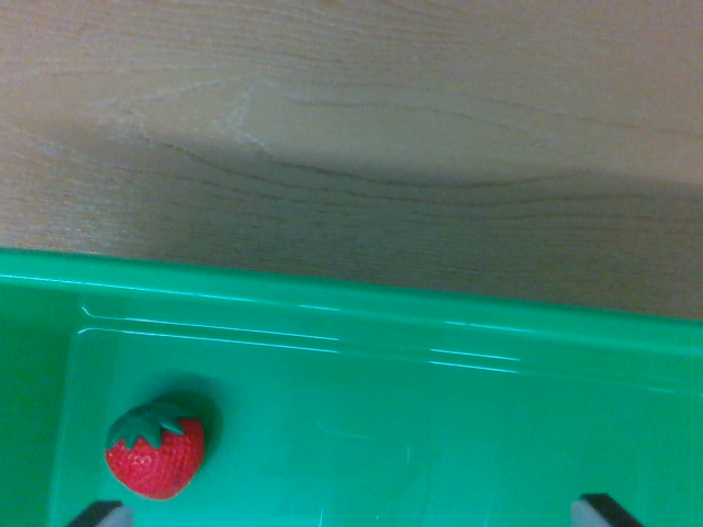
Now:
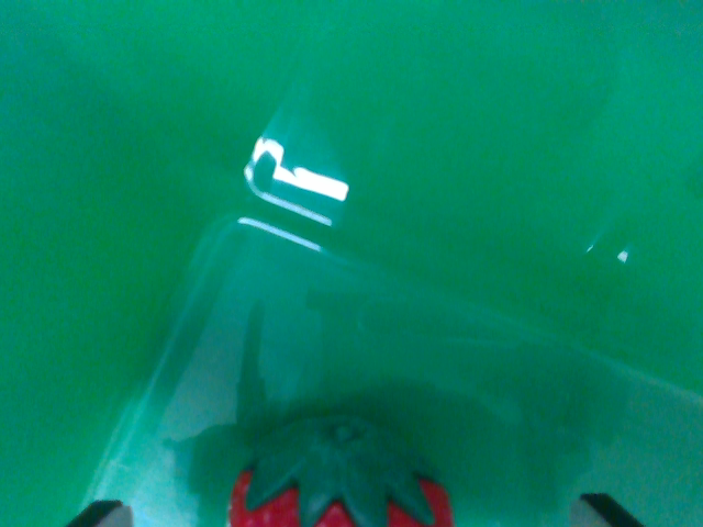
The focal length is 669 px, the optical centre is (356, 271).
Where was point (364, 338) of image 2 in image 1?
[157, 366]
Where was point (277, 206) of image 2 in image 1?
[99, 318]
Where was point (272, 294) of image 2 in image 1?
[110, 358]
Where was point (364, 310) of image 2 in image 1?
[154, 353]
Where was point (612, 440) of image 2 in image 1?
[278, 376]
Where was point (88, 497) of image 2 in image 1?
[53, 474]
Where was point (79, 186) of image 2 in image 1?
[1, 348]
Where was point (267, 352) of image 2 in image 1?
[115, 386]
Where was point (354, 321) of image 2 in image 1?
[150, 359]
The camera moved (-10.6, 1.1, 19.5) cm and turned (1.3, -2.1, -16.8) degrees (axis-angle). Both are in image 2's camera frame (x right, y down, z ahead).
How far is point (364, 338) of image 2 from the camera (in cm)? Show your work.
In image 1: (157, 366)
Lens distortion: small
With the camera's turn undone = (157, 366) rotated by (-1.3, 2.1, 16.8) degrees = (162, 323)
Shift in x = 162 - 364 = -202 px
Pixels from centre = 162 - 356 = -194 px
Depth = (focal length × move right - pixels from centre × move ahead) / shift = (669 × (-10.6) - (-194) × 19.5) / (-202) = (-7091.4 - (-3783)) / (-202) = -3308.4 / (-202) = 16.4 cm
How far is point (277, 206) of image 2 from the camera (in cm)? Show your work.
In image 1: (99, 318)
Lens distortion: small
With the camera's turn undone = (99, 318) rotated by (-1.3, 2.1, 16.8) degrees = (122, 260)
Shift in x = 122 - 277 = -155 px
Pixels from centre = 122 - 356 = -234 px
Depth = (focal length × move right - pixels from centre × move ahead) / shift = (669 × (-10.6) - (-234) × 19.5) / (-155) = (-7091.4 - (-4563)) / (-155) = -2528.4 / (-155) = 16.3 cm
